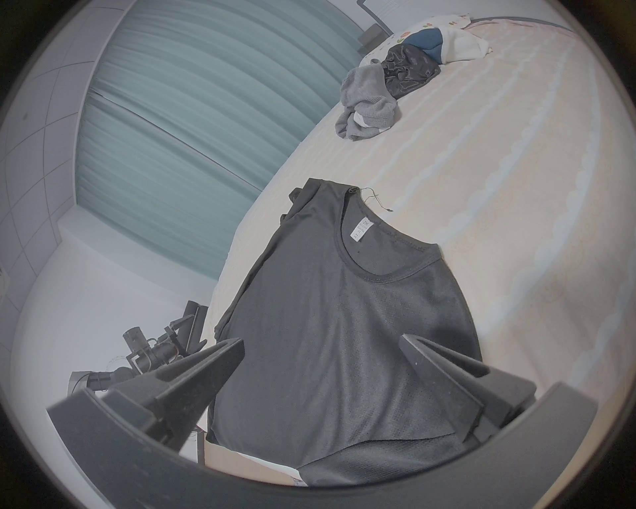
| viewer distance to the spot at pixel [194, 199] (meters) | 1.495 |
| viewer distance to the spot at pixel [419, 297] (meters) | 0.130 |
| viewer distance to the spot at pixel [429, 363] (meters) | 0.060 |
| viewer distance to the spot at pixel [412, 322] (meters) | 0.126 |
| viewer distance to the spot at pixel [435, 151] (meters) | 0.178 |
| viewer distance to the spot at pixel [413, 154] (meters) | 0.208 |
